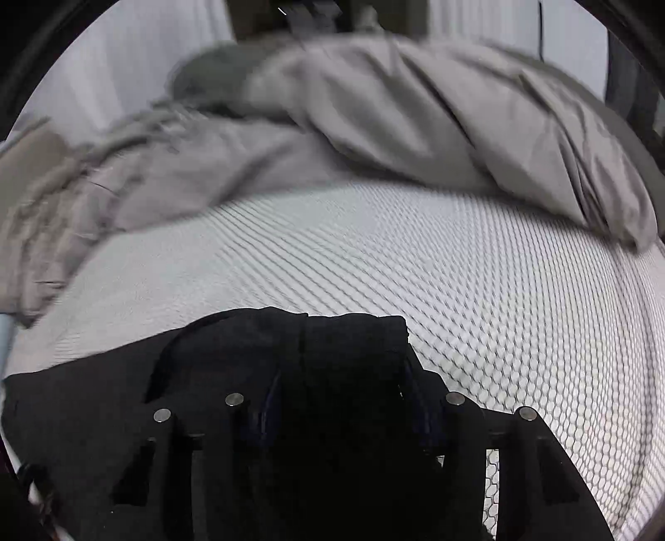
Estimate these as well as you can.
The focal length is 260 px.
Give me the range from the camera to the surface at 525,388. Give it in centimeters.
approx. 13.5 centimeters

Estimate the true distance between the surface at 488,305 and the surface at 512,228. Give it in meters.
approx. 0.115 meters

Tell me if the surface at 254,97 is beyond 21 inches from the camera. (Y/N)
N

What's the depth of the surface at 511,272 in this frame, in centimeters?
approx. 19.7 centimeters

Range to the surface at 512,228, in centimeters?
approx. 23.0 centimeters

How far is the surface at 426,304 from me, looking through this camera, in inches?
approx. 7.5 inches

